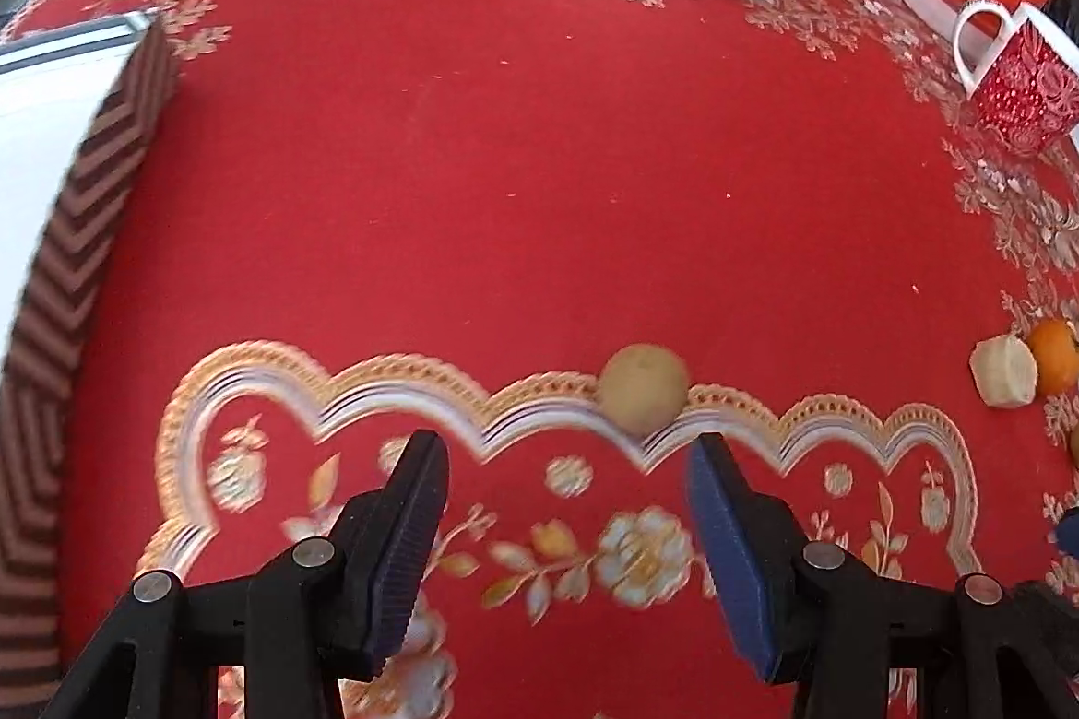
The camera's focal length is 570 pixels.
### Would the red patterned mug lead if the round tan-brown fruit located at <645, 391> and the red patterned mug got reeled in toward the camera together?
A: yes
B: no
B

### The red patterned mug gets reached by a sideways scan starting at the image centre if the scan goes which way, left or right?
A: left
B: right
B

### If a divider is placed between the red patterned mug and the round tan-brown fruit located at <645, 391>, on which side of it in the image does the round tan-brown fruit located at <645, 391> end up, left or right?
A: left
B: right
A

### In a nearest-first ordering of the round tan-brown fruit located at <645, 391> and the red patterned mug by distance from the camera, would placing the red patterned mug second be wrong or correct?
A: correct
B: wrong
A

### Scanning the photo from top to bottom, do you reach the red patterned mug before the round tan-brown fruit located at <645, 391>?
A: no
B: yes
B

### Ranked by vertical place in the image, with rank 1 nearest the top edge, which of the red patterned mug or the round tan-brown fruit located at <645, 391> has the lower-numbered rank?
A: the red patterned mug
B: the round tan-brown fruit
A

